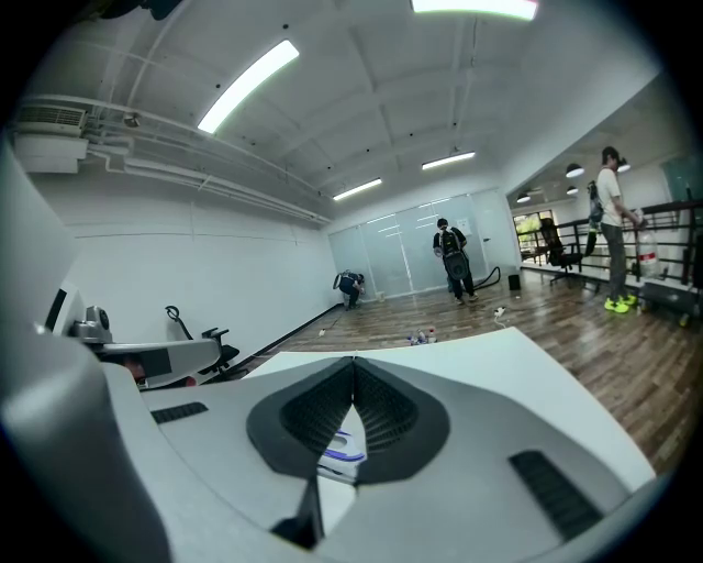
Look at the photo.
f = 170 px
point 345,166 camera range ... 357.8 cm.
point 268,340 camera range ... 268.5 cm.
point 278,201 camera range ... 291.8 cm.
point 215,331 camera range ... 189.4 cm.
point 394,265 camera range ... 447.0 cm.
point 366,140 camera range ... 295.4 cm.
